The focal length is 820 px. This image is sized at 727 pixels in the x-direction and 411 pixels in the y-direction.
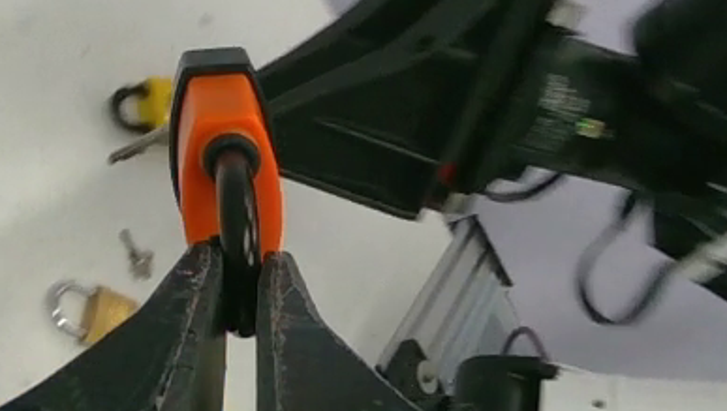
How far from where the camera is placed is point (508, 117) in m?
0.300

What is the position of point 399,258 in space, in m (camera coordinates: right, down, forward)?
(0.031, 0.048, 0.769)

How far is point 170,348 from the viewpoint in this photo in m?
0.093

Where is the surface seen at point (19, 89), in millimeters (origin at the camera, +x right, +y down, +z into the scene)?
(-210, -71, 473)

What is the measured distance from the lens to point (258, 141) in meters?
0.155

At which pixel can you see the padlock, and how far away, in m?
[226,134], 0.151 m

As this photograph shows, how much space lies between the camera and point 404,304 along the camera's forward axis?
0.758 meters

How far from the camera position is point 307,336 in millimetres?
99

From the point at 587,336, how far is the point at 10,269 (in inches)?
25.85

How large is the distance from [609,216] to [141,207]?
498 mm

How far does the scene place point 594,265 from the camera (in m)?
0.871

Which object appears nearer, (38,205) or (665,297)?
(38,205)

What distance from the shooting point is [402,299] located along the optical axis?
0.755 metres

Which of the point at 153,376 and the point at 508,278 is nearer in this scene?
the point at 153,376

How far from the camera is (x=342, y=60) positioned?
30.6 cm

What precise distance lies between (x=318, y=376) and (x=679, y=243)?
306mm

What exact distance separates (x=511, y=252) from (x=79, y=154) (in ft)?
1.760

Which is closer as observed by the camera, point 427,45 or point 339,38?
point 427,45
